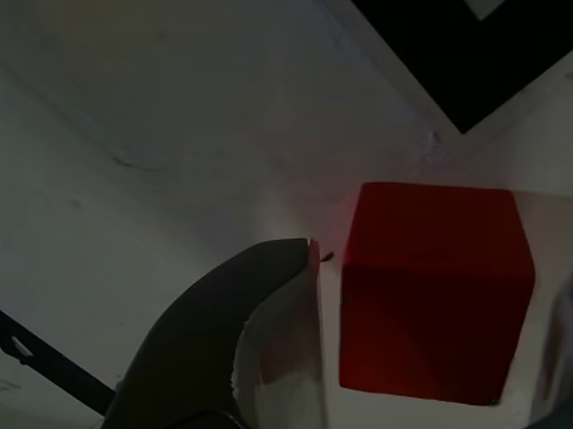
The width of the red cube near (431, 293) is 0.04 metres.
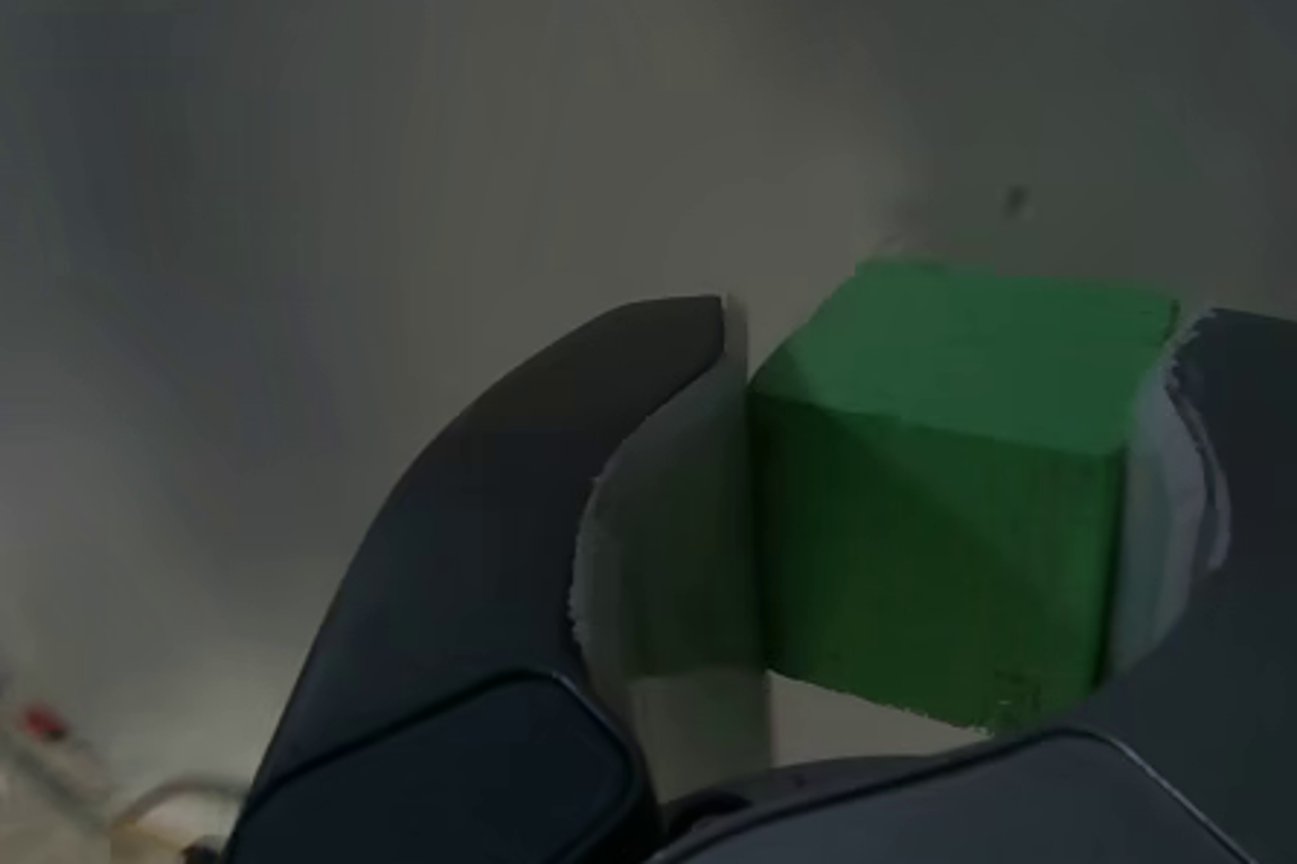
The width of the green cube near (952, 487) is 0.03 metres.
